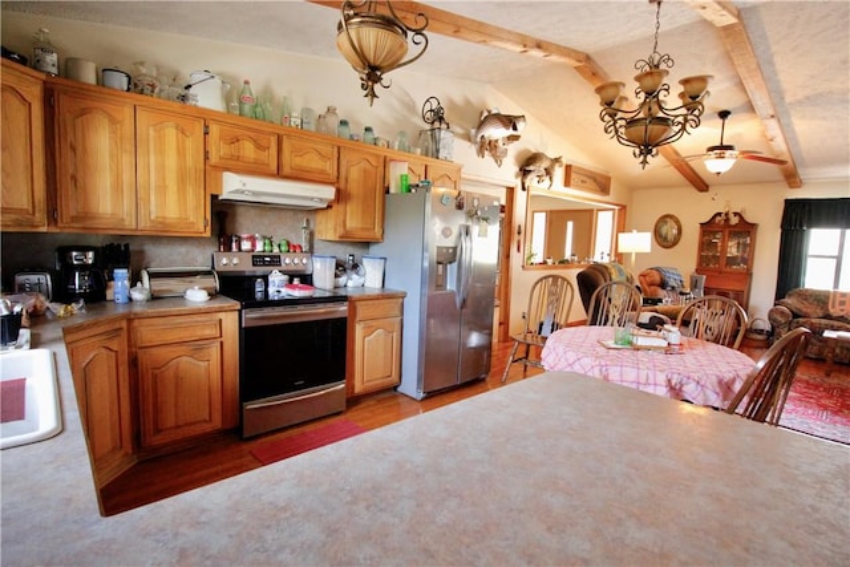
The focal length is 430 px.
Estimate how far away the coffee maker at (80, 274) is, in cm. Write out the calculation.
Edge pixels: (84, 245), (84, 302)
Actual span ≈ 31.5 cm
Span in pixels = 302 - 245 = 57 px
Distance = focal length · actual span / span in pixels = 430 · 31.5 / 57 = 237.6 cm
